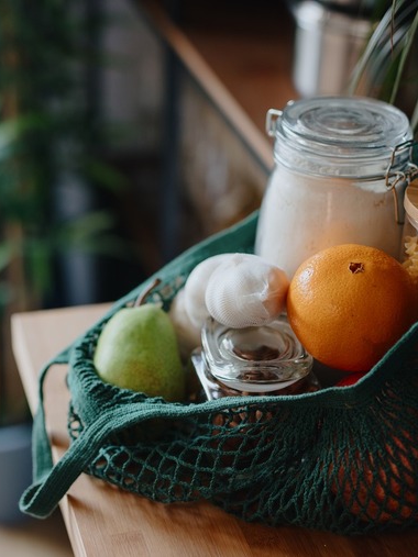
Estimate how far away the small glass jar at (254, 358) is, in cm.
74.6
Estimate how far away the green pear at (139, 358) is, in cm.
78.6
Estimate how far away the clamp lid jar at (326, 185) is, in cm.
77.8
